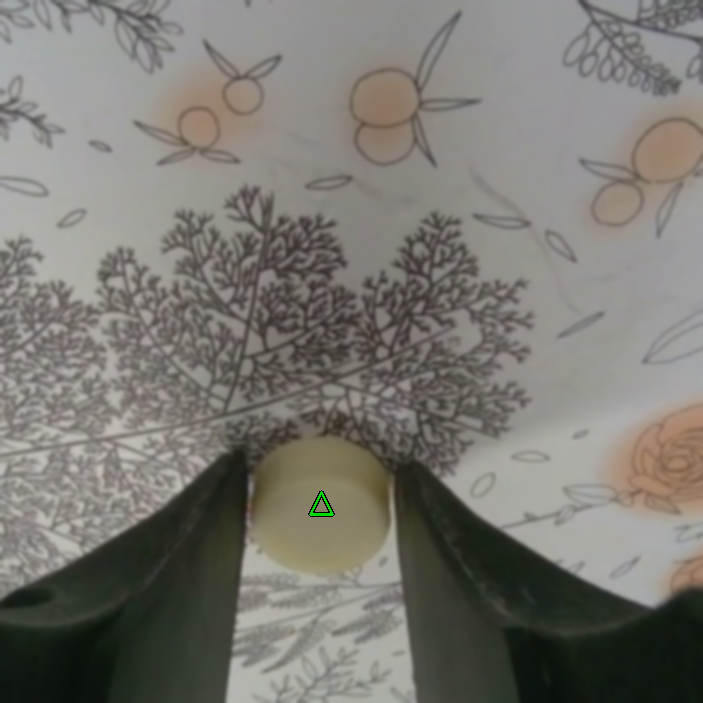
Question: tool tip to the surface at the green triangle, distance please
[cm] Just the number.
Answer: 1.0

